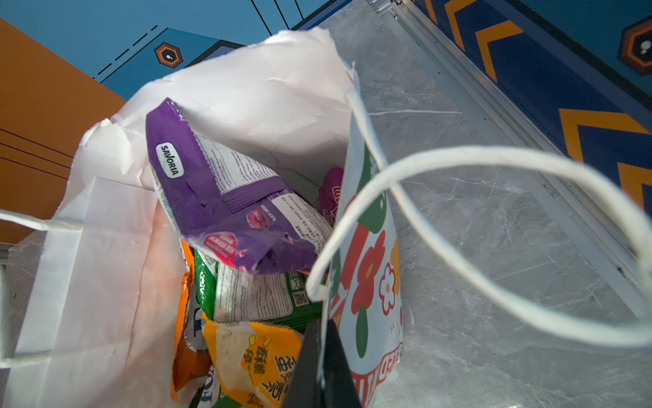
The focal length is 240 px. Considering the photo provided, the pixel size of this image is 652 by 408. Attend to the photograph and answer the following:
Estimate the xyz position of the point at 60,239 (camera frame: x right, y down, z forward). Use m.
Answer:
(-0.154, 0.019, 0.136)

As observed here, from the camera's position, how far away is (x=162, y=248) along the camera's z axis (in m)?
0.180

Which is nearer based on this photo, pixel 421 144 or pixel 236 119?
pixel 236 119

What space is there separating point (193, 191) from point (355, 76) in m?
0.102

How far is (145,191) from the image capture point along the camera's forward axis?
0.560ft

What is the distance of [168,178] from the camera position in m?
0.129

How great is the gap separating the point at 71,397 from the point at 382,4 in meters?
0.634

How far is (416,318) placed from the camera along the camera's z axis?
0.965ft

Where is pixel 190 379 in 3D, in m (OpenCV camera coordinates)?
(-0.099, 0.119, 0.176)

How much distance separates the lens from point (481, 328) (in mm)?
272

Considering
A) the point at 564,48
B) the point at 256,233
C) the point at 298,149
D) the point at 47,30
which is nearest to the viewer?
the point at 256,233

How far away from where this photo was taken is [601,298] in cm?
24.8

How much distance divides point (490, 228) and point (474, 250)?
1.25 inches

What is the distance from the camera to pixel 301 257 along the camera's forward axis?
0.393 ft

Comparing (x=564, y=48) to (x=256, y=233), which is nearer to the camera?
(x=256, y=233)

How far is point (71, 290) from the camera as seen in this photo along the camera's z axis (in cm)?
13.6

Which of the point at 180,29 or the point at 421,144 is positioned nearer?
the point at 421,144

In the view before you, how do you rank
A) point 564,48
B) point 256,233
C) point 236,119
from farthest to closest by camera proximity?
1. point 564,48
2. point 236,119
3. point 256,233

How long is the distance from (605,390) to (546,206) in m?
0.165

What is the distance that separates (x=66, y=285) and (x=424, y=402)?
0.330 m

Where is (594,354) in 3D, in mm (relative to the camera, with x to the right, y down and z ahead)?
(257, 134, 239)

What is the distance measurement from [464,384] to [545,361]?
80mm

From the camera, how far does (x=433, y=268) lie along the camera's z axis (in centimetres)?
30.2
